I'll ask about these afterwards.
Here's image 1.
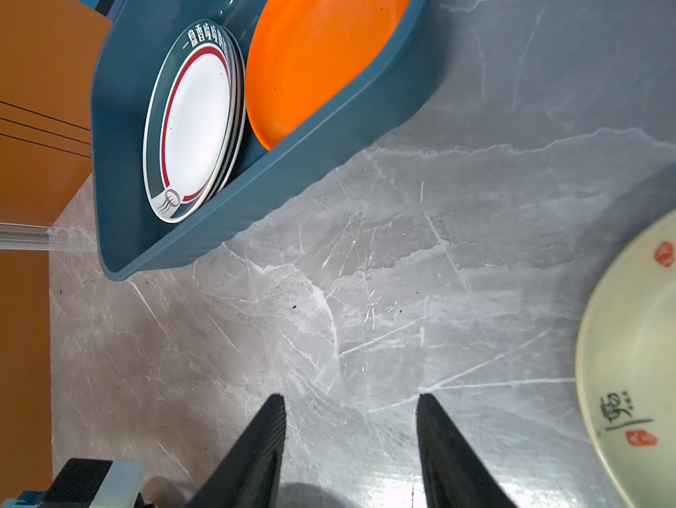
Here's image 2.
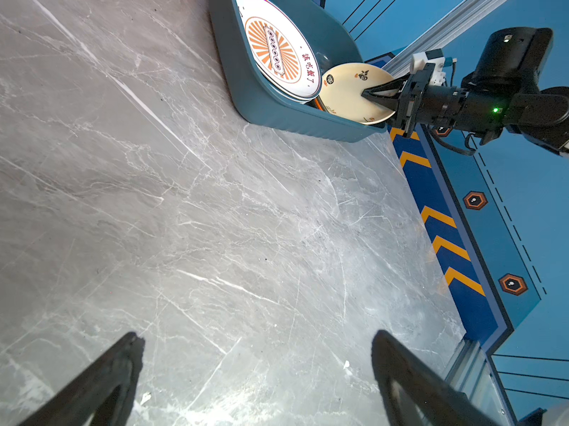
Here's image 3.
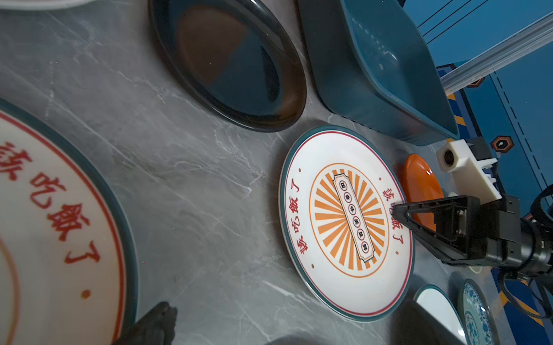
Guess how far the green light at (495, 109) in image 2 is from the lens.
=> 37.5 centimetres
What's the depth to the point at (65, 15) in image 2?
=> 20.8 centimetres
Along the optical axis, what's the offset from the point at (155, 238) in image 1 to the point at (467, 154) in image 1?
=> -16.1 centimetres
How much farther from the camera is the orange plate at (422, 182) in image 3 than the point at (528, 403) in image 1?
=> 26.3 centimetres
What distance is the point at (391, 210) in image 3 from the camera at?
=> 27.9 centimetres
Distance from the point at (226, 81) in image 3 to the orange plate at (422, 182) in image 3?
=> 37.3 centimetres
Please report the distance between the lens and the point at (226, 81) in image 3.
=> 21.1 centimetres
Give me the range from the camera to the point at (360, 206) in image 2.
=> 48.0 centimetres
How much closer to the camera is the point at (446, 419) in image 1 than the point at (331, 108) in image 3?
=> 21.7 centimetres
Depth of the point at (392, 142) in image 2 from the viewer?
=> 72.3 centimetres
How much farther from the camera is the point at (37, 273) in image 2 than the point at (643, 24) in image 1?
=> 2.8 centimetres
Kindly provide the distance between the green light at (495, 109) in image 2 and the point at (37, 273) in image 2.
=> 54.9 centimetres
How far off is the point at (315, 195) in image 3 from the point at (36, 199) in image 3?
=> 18.9 centimetres
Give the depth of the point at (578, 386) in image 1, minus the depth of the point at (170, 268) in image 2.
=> -9.2 centimetres
